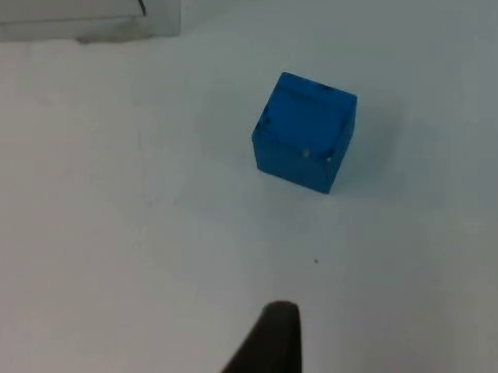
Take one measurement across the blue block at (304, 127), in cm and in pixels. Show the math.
Real span ≈ 6.6 cm
Edges: (286, 179), (321, 83)
Apparent span = √((321 − 286)² + (179 − 83)²) = 102 px
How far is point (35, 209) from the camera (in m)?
0.400
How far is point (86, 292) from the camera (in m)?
0.378
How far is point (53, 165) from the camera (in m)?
0.414
